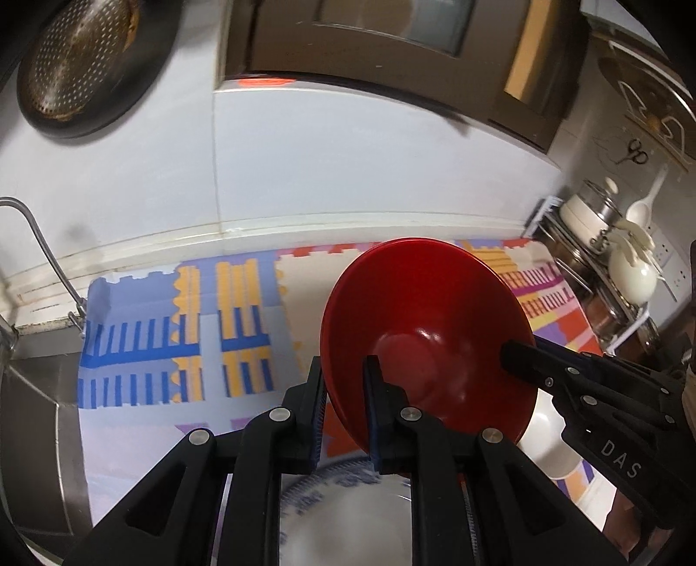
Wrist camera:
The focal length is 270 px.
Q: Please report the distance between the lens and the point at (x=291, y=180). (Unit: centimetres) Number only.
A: 31.3
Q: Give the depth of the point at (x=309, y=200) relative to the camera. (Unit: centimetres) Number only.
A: 34.8
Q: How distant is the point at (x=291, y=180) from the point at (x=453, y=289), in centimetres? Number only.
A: 26.0
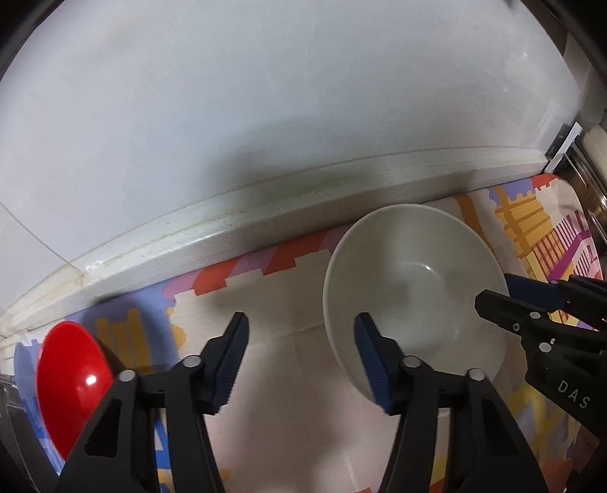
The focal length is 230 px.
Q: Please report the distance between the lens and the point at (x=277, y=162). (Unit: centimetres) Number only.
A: 12.7
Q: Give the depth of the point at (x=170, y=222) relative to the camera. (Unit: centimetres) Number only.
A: 13.2
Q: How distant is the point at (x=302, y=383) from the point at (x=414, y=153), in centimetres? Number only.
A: 18.4
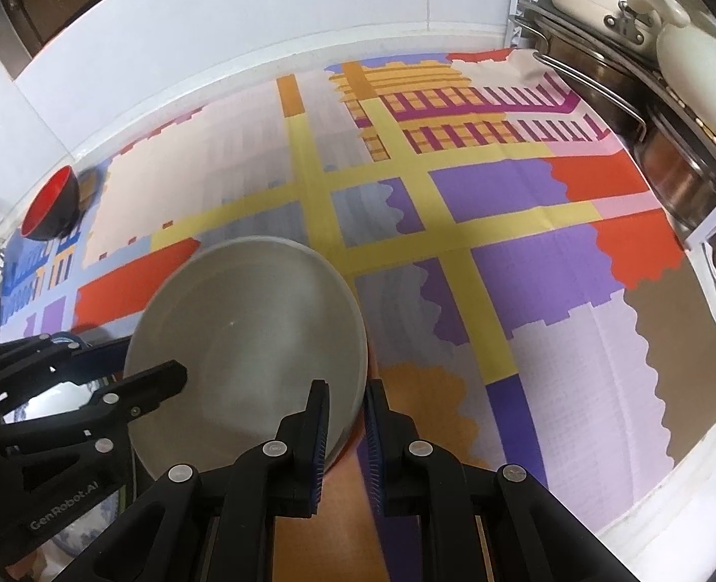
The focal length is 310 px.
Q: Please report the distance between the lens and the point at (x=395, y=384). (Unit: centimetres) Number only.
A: 17.5
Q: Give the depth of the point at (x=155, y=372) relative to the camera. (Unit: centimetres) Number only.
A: 11.4
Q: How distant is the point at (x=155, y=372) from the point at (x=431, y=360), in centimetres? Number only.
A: 14.9
